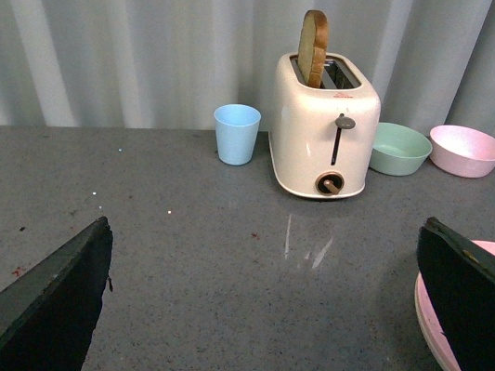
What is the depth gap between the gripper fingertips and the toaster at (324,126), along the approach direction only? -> approx. 35.7 cm
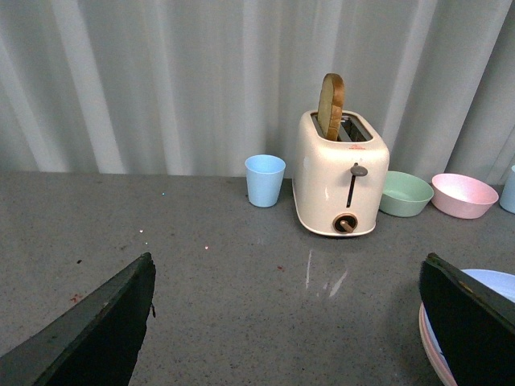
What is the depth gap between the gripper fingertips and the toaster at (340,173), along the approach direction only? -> approx. 35.7 cm
